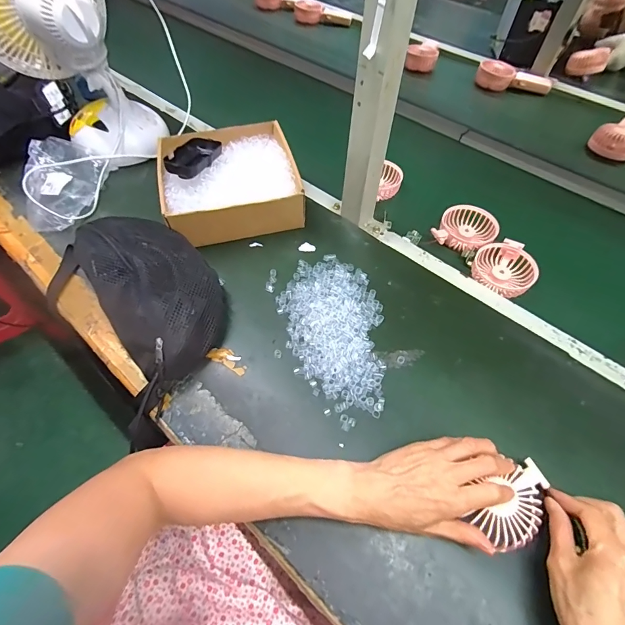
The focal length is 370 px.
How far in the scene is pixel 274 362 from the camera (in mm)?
462

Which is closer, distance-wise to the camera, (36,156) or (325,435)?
(325,435)

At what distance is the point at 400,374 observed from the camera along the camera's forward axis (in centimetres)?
45.4

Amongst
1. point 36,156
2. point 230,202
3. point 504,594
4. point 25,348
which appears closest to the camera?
point 504,594

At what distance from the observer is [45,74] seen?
0.621 meters

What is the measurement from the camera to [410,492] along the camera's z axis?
0.333m

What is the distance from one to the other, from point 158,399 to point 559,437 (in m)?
0.466

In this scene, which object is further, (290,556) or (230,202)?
(230,202)

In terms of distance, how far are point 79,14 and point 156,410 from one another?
54.3cm

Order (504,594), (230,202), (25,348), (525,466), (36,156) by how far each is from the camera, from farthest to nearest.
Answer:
1. (25,348)
2. (36,156)
3. (230,202)
4. (525,466)
5. (504,594)

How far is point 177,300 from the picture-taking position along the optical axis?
0.439 m

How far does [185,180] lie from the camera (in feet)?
1.811

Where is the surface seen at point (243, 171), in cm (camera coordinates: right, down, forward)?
(-10.6, -21.5, 56.2)

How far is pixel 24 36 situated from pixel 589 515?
927 millimetres

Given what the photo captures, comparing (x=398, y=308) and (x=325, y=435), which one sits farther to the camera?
(x=398, y=308)

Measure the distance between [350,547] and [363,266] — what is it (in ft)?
1.166

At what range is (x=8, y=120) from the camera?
0.665 m

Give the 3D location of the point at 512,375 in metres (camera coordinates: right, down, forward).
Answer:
(0.246, 0.077, 0.455)

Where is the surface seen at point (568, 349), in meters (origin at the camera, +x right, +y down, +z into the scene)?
(0.337, 0.048, 0.485)

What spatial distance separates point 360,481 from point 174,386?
244 millimetres

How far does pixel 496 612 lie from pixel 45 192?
2.678 ft

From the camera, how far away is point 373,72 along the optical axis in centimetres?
42.5

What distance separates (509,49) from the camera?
0.977m
